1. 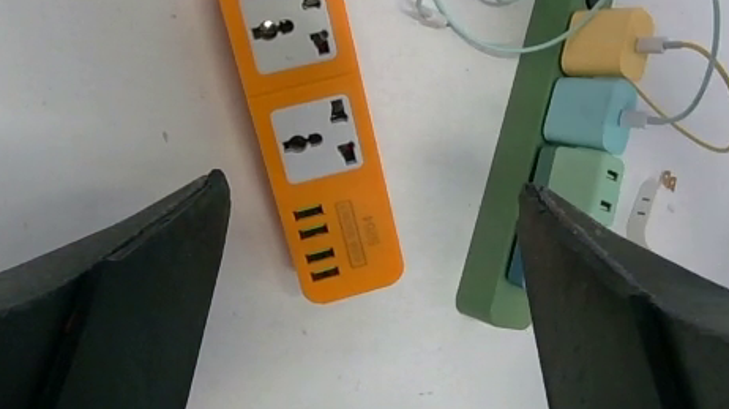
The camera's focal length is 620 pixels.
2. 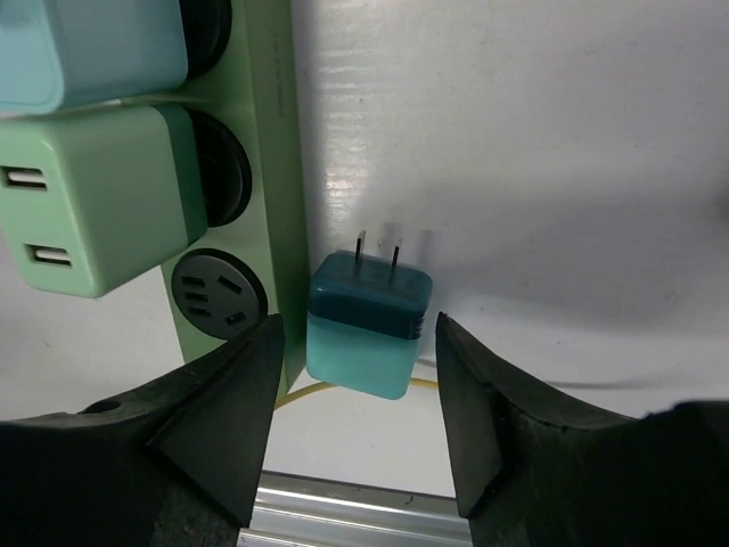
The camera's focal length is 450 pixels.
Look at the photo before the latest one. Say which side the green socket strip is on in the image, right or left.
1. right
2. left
1
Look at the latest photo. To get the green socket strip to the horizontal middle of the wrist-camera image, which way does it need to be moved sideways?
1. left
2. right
2
